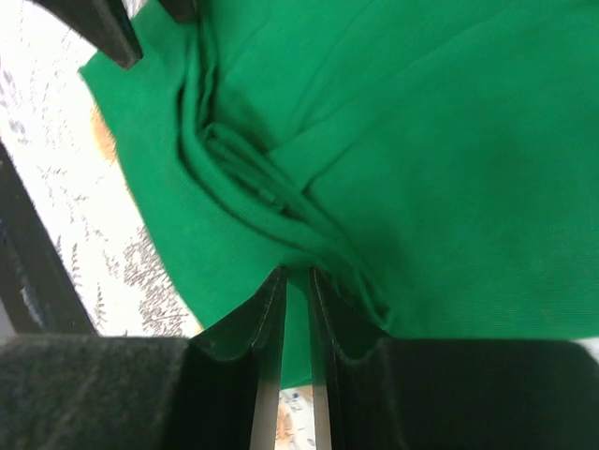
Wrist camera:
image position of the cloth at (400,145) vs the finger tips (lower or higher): Higher.
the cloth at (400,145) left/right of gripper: Right.
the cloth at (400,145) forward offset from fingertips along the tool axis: 2.1 centimeters.
